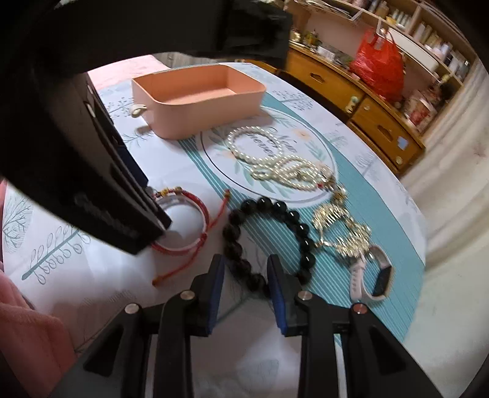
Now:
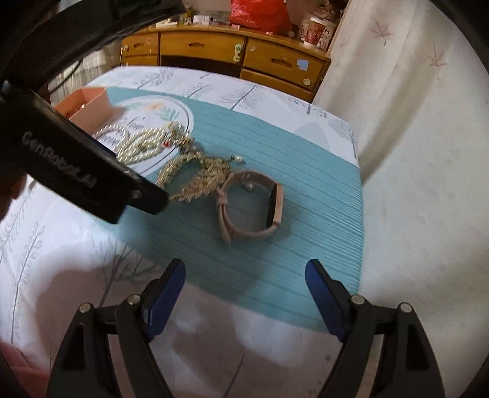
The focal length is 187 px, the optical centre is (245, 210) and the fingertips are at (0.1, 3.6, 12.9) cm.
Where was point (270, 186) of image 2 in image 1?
[384, 264]
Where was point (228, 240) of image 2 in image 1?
[359, 297]
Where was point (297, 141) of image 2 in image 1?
[397, 227]
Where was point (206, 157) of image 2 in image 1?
[352, 219]
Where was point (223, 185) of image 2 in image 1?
[364, 252]
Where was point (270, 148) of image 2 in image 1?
[383, 226]
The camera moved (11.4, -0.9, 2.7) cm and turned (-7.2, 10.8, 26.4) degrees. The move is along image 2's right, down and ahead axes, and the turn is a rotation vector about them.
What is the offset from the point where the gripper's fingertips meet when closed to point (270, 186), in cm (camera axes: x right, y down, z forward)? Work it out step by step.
In image 1: (384, 264)
Lens distortion: too large to triangulate
Estimated depth ≈ 17.9 cm
Right of the camera = (x - centre x) · depth / focal length = (270 - 245) · 17.9 / 187 = 2.4 cm
Down from the camera = (y - centre y) · depth / focal length = (186 - 210) · 17.9 / 187 = -2.3 cm
From the fingertips = (right, down, depth) - fingertips = (2.4, -2.3, 17.9) - (0.1, 3.6, 12.9) = (2.3, -5.9, 5.0) cm
Between the fingers? no
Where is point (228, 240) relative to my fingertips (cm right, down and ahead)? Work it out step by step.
In image 1: (359, 297)
Lens distortion: too large to triangulate
Estimated depth ≈ 13.9 cm
Right of the camera = (x - centre x) · depth / focal length = (228 - 245) · 13.9 / 187 = -1.3 cm
Down from the camera = (y - centre y) · depth / focal length = (240 - 210) · 13.9 / 187 = 2.2 cm
From the fingertips = (right, down, depth) - fingertips = (-1.3, 2.2, 13.9) - (0.1, 3.6, 12.9) = (-1.4, -1.4, 1.0) cm
Between the fingers? maybe
